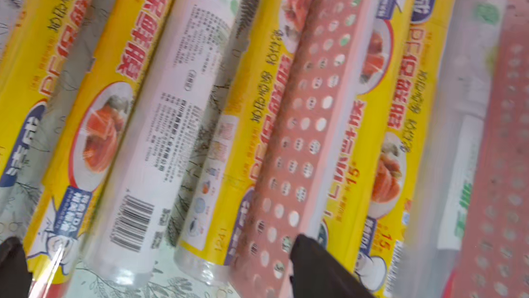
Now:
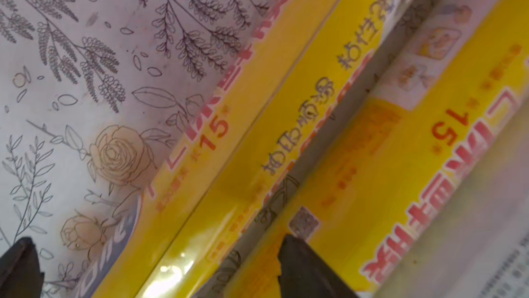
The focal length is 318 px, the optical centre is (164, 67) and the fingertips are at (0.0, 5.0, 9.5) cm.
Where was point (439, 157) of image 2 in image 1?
[139, 3]
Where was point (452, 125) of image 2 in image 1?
out of view
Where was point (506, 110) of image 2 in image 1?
out of view
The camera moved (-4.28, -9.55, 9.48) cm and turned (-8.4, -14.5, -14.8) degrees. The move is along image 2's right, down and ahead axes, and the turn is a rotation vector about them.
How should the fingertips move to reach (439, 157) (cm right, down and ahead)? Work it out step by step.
In image 1: (139, 3)
Lens distortion: small
Without the rotation = (139, 3) rotated by (8.4, 14.5, 14.8) degrees = (245, -43)
Shift in y = -43 − 157 = -200 px
Pixels from centre = -43 − 67 = -110 px
Depth = (focal length × move down − pixels from centre × move ahead) ÷ shift = (318 × (-9.55) − (-110) × 9.48) ÷ (-200) = (-3036.9 − (-1042.8)) ÷ (-200) = -1994.1 ÷ (-200) = 10.0 cm
Right of the camera ≈ 8.7 cm
Down from the camera ≈ 2.6 cm
Offset = (right, down, depth) − fingertips = (8.7, 2.6, 10.0) − (0.0, 5.0, 9.5) = (8.7, -2.4, 0.5) cm
Would the fingertips close on that exact spot? no
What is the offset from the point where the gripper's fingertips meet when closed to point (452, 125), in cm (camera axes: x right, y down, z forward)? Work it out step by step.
In image 1: out of view, so can't triangulate
Depth by eye ≈ 10.8 cm
Right of the camera ≈ 9.8 cm
Down from the camera ≈ 1.8 cm
Offset = (right, down, depth) − fingertips = (9.8, 1.8, 10.8) − (0.0, 5.0, 9.5) = (9.8, -3.2, 1.3) cm
Would the fingertips close on that exact spot? no
